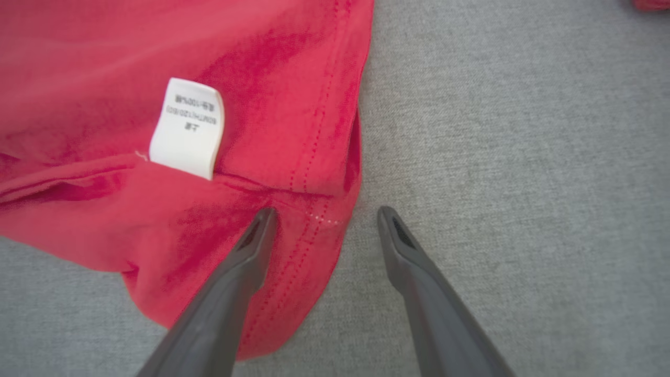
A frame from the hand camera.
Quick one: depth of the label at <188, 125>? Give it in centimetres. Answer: 9.2 centimetres
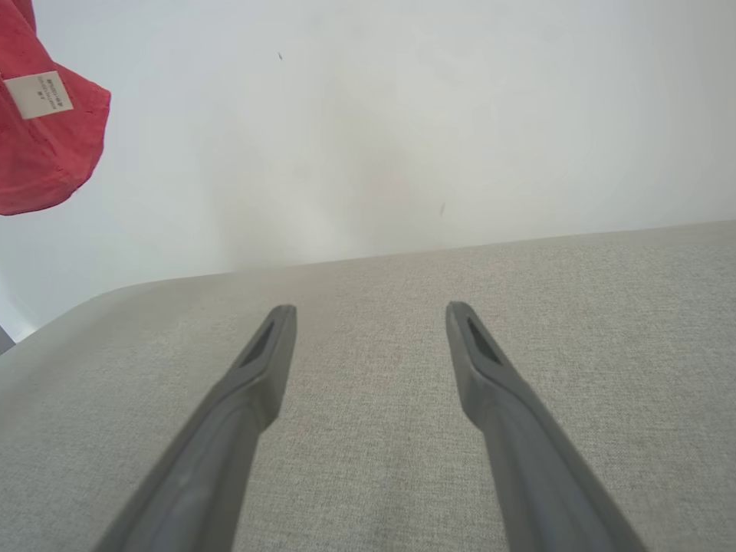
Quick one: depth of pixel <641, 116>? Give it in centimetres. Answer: 44.4 centimetres
